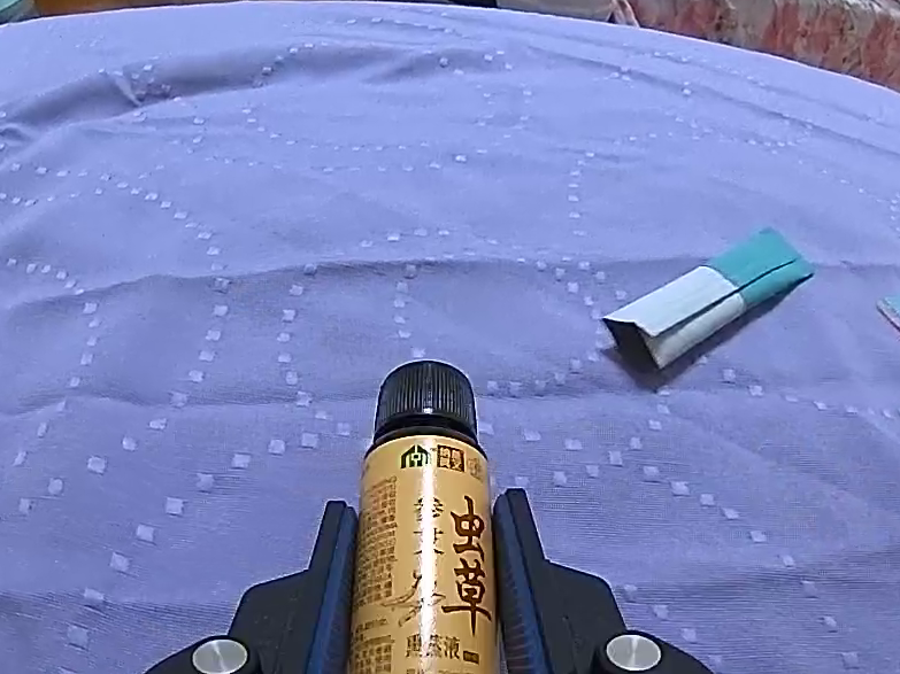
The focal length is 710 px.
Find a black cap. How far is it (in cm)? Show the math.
Position in the image: (428, 400)
Edge pixels: (378, 399), (474, 400)
Apparent size = √((474 − 378)² + (400 − 399)²) = 96 px
Actual size ≈ 1.8 cm
Depth = focal length × actual size / apparent size = 710 × 1.8 / 96 = 13.3 cm
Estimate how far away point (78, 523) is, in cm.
13.4
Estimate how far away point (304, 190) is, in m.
0.22
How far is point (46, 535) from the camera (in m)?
0.13
